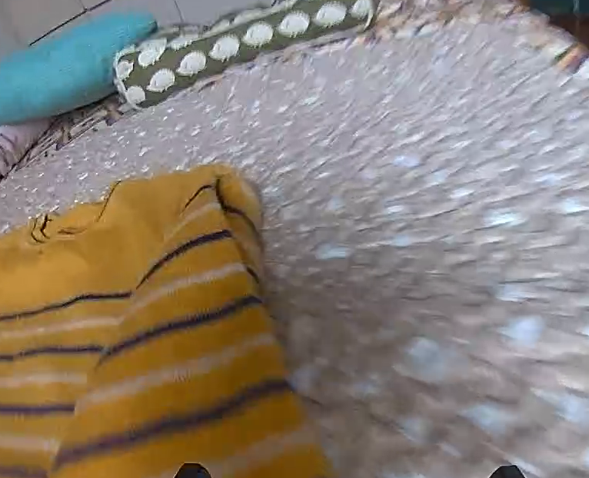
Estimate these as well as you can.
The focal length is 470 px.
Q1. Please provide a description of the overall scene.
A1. A mustard garment with dark and pale stripes lies in the left foreground on a pale textured cover. Behind it are a turquoise cushion-like object and a green one with white oval motifs. Part of a light-coloured wall is visible at the upper left.

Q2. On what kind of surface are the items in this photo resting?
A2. A pale, textured, patterned cover

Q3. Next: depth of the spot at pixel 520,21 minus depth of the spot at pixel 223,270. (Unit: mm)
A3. Approximately 367 mm

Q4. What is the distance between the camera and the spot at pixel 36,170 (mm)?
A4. Approximately 693 mm

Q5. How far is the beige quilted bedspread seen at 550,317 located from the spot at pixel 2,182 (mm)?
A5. Approximately 897 mm

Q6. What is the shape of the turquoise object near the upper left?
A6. Long and rounded, like a cylinder

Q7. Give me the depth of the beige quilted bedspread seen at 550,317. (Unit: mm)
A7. Approximately 165 mm

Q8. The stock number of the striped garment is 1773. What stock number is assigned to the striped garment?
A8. 1773

